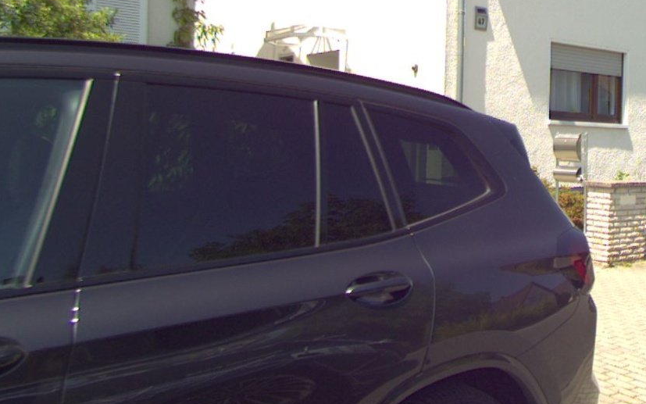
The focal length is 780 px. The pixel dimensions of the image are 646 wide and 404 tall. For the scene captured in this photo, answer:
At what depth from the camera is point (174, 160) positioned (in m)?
1.97

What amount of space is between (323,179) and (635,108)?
494 inches

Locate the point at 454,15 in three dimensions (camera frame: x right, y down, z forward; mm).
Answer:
(1933, -2655, 11176)

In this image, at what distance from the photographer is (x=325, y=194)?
2323 millimetres

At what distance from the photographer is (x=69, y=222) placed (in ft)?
11.2

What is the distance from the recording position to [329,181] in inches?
91.8

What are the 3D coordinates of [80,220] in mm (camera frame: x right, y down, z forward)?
(-956, 65, 3372)

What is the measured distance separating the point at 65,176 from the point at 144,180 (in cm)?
19

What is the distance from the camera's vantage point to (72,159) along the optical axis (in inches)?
76.6

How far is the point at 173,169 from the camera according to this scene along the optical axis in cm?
218

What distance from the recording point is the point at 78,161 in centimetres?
193

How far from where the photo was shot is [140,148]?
2.00m

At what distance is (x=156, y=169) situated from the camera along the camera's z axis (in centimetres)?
220

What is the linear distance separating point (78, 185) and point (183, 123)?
27cm

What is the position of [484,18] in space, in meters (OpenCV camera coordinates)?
(2.45, -2.68, 11.45)

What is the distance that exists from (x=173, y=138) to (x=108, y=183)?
0.58 feet

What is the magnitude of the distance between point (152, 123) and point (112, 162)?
14cm
